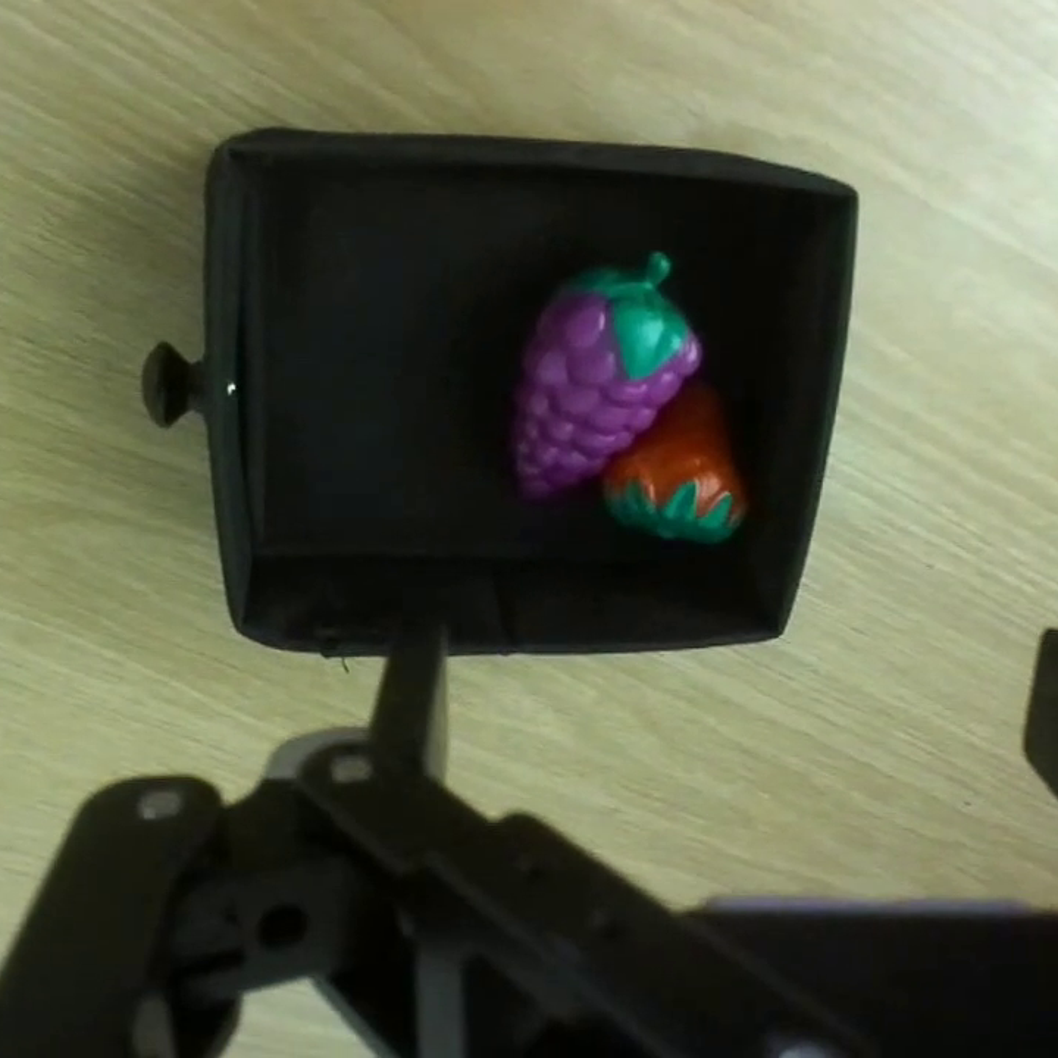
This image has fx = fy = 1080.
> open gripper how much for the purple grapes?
0.057 m.
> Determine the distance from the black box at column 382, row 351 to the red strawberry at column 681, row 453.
0.099 m.
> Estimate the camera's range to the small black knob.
0.301 m.
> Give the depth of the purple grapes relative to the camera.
0.305 m.
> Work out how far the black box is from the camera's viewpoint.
0.338 m.
